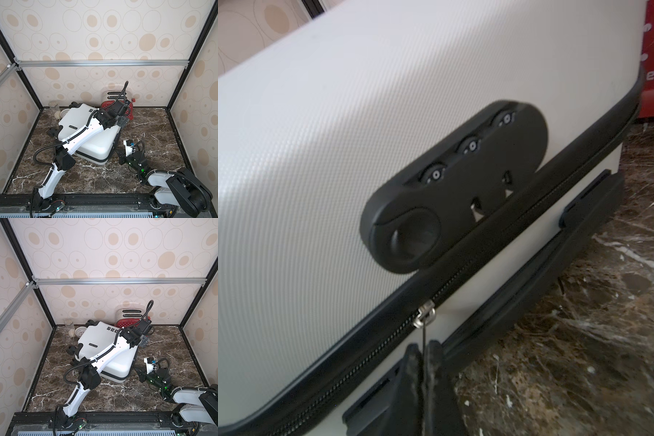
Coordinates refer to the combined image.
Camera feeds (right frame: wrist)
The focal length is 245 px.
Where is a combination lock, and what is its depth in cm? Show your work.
Location: (452, 190)
Opposite edges: (373, 257), (546, 128)
Size in the image = sqrt((546 - 373)^2 + (257 - 128)^2) = 216 px
Physical size: about 9.3 cm
Depth = focal length * physical size / size in the image = 245 * 9.3 / 216 = 10.5 cm
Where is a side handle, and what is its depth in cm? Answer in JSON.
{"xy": [529, 271], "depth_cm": 15.7}
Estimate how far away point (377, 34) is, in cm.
10.1
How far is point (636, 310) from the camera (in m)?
0.17
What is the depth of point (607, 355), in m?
0.16
